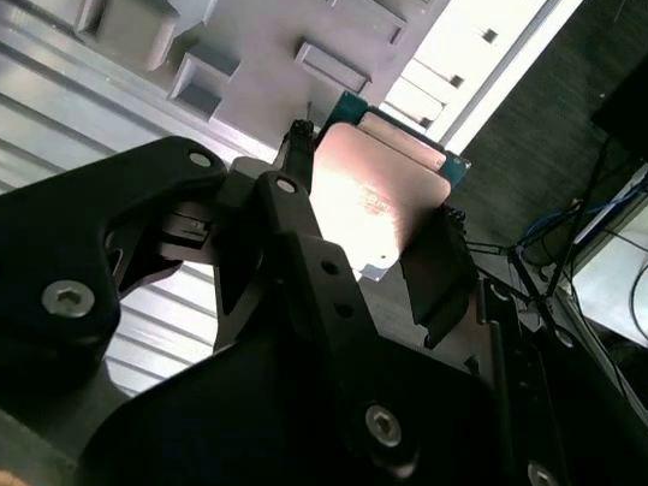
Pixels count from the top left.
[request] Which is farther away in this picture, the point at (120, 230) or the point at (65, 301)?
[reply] the point at (120, 230)
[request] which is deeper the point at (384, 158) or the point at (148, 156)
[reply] the point at (384, 158)
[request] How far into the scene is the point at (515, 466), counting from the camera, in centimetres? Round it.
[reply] approx. 7 centimeters
